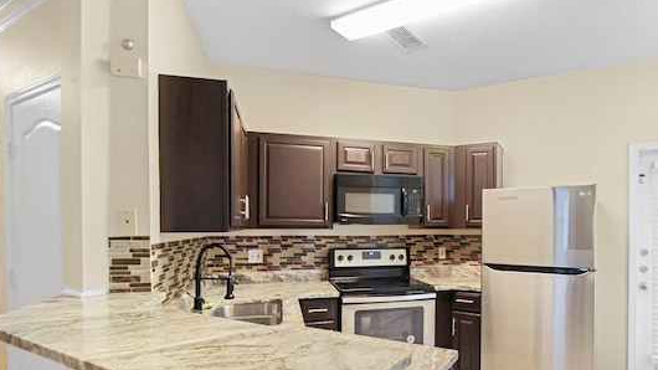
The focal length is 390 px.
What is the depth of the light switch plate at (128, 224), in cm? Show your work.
Edge pixels: (127, 209), (127, 236)
True size ≈ 11.7 cm
Apparent size = 236 - 209 = 27 px
Depth = focal length · true size / apparent size = 390 · 11.7 / 27 = 169.0 cm
